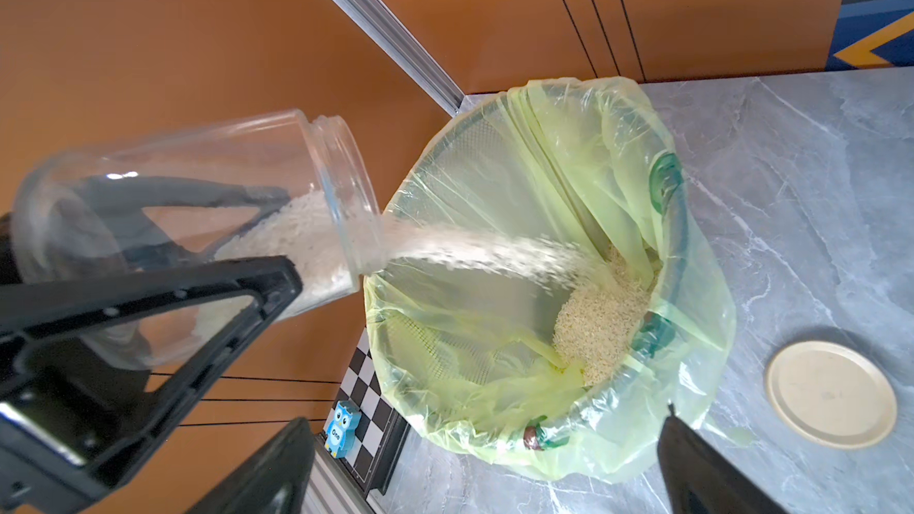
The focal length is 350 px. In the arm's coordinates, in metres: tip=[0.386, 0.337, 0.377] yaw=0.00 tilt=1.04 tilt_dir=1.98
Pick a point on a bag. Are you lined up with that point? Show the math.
Bag: at (600, 311)
Where the gripper would land if lowered straight down: (599, 430)
Gap right in the image ~ -0.055 m
Gap up in the image ~ 0.110 m
Image right, in the arm's axes = (cos(yaw), sin(yaw)) = (cos(0.00), sin(0.00)) = (1.000, 0.000)
Image up, in the arm's axes = (-sin(yaw), cos(yaw)) = (0.000, 1.000)
Move = gap right * image right + gap up * image up = -0.055 * (1.000, 0.000) + 0.110 * (0.000, 1.000) = (-0.055, 0.110) m
New position = tip + move = (0.386, 0.337) + (-0.055, 0.110) = (0.331, 0.447) m
Distance to move = sqrt((-0.055)**2 + 0.110**2) = 0.123 m
Lined up (within 0.02 m)? 0.123 >= 0.02, so no
